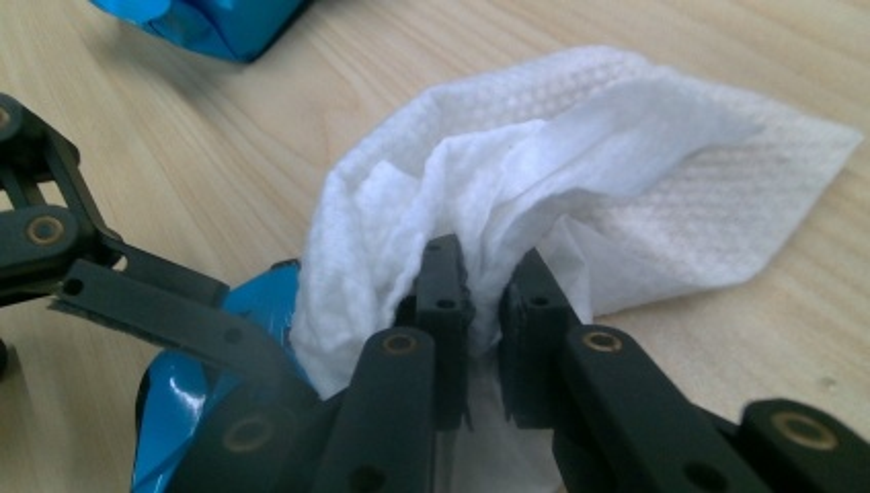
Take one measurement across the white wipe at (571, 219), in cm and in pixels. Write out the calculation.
True span ~ 5.7 cm
Edge pixels: (527, 63), (597, 312)
Apparent span = sqrt((597 - 527)**2 + (312 - 63)**2) = 259 px
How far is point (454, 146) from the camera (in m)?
0.09
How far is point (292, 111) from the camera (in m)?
0.16
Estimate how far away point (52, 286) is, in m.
0.08
